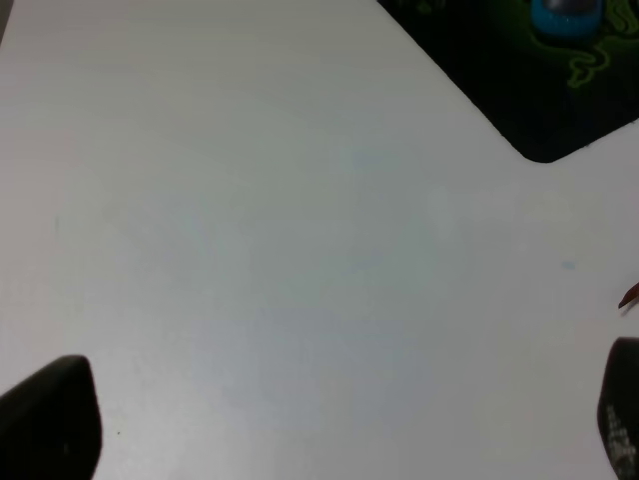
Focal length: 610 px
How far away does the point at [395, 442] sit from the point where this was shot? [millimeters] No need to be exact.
The distance from the camera to the point at [395, 442] comes out to 343 millimetres.
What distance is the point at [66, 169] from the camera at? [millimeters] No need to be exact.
Seen from the camera, the point at [66, 169] lies at a depth of 463 millimetres.
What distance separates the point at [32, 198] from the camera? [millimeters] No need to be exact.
The scene depth at the point at [32, 198] is 450 millimetres.
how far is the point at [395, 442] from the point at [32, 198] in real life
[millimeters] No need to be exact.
Between the point at [32, 198] and the point at [395, 442], the distance is 310 millimetres.
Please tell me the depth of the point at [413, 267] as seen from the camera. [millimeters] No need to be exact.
Seen from the camera, the point at [413, 267] lies at a depth of 401 millimetres.
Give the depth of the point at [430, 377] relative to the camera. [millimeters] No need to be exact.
The distance from the camera to the point at [430, 377] is 362 millimetres.
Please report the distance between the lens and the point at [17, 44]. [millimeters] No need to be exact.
As far as I can tell, the point at [17, 44] is 543 millimetres from the camera.
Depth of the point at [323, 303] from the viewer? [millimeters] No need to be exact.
The camera sees the point at [323, 303] at a depth of 391 millimetres.
